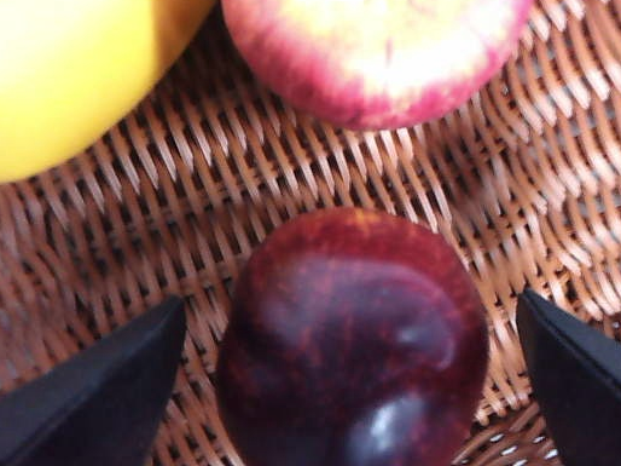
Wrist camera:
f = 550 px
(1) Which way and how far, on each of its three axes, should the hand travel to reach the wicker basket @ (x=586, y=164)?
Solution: Relative to the jaws and in their own frame, the wicker basket @ (x=586, y=164) is 2.4 inches right, 0.9 inches up and 1.4 inches forward.
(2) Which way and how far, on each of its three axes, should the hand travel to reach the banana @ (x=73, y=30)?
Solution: Relative to the jaws and in their own frame, the banana @ (x=73, y=30) is 2.2 inches left, 2.4 inches up and 0.2 inches forward.
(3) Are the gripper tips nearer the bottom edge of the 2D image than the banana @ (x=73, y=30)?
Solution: Yes.
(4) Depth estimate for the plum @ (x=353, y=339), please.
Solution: The image puts the plum @ (x=353, y=339) at a depth of 3.9 inches.
